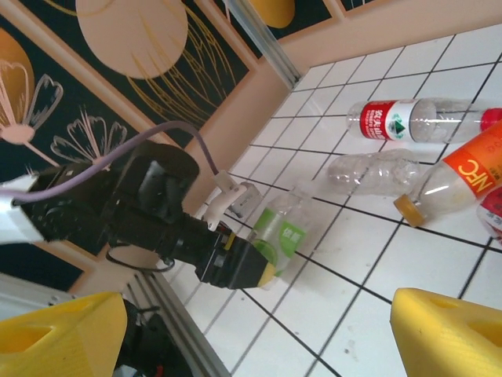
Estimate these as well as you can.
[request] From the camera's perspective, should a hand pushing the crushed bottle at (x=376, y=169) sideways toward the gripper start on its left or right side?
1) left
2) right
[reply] 2) right
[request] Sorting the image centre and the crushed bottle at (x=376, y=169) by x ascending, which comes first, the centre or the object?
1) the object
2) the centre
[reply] 2) the centre
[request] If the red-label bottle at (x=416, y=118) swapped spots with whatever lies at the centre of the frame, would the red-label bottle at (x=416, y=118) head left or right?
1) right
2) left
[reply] 2) left
